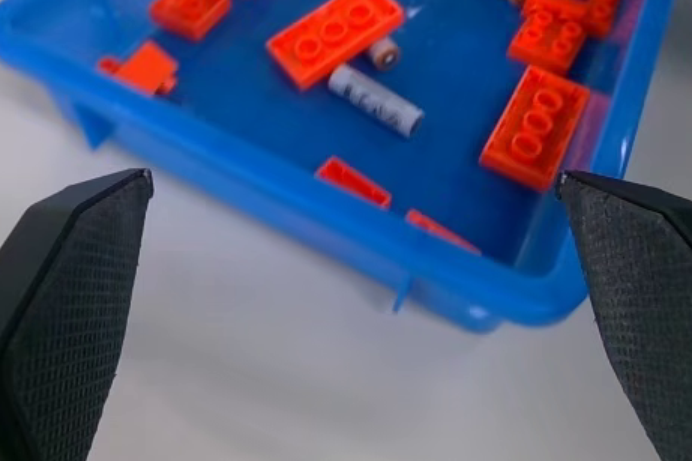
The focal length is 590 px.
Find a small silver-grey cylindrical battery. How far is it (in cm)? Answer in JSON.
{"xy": [373, 98], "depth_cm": 25.8}
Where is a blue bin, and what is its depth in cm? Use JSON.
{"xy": [200, 141], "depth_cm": 18.9}
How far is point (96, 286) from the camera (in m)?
0.078
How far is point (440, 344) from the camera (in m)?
0.207
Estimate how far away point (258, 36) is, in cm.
29.3
